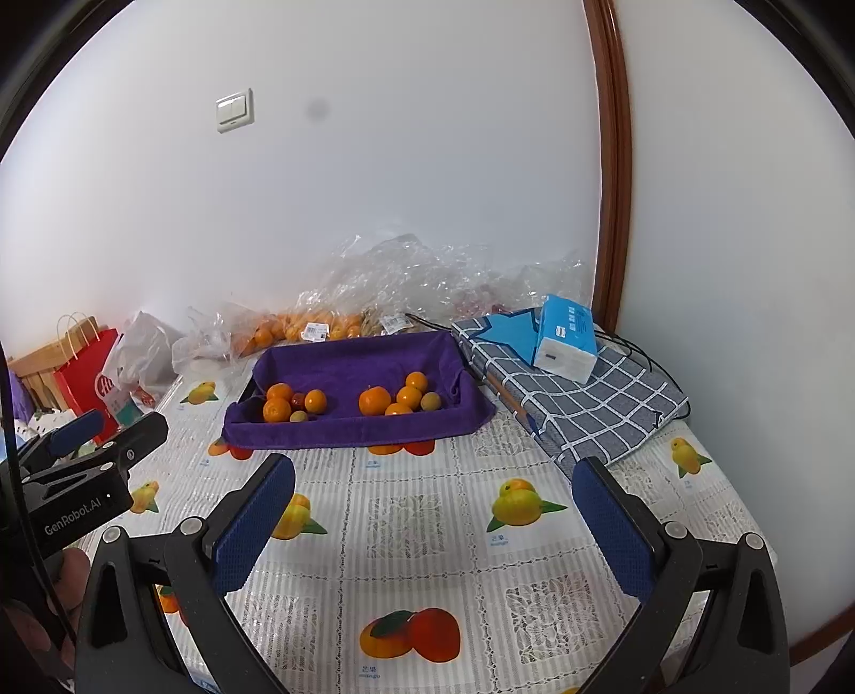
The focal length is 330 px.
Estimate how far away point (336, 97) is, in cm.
47.1
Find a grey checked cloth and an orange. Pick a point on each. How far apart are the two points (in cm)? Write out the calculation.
Grey checked cloth: at (604, 418), depth ≈ 38.7 cm
Orange: at (375, 399), depth ≈ 42.0 cm
Offset across the image ≈ 30.0 cm
Depth offset = 42.0 - 38.7 = 3.3 cm
Distance = sqrt(offset across the image^2 + depth offset^2) = sqrt(30.0^2 + 3.3^2) = 30.2 cm
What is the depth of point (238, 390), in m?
0.505
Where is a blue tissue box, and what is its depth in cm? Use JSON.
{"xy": [565, 350], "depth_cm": 44.1}
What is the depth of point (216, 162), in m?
0.497
